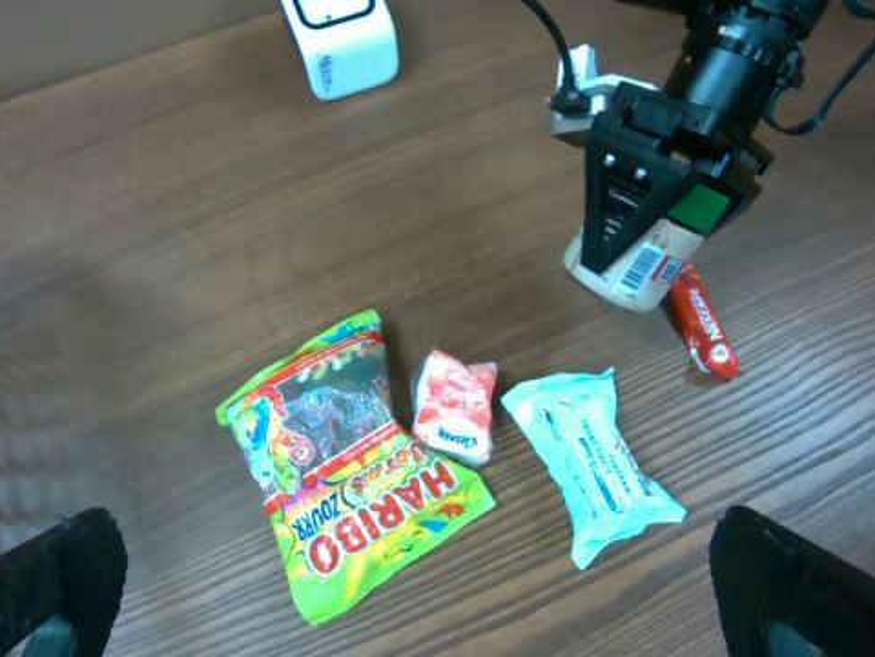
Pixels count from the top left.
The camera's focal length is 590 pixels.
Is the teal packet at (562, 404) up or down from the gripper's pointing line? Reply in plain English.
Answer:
For pointing at the teal packet at (562, 404), the required vertical shift in the gripper's own frame is down.
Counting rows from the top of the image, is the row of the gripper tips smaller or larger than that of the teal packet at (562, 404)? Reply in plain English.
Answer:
The row number is larger for the gripper tips.
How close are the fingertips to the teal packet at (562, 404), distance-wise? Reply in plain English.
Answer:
The separation between the fingertips and the teal packet measures 32.3cm.
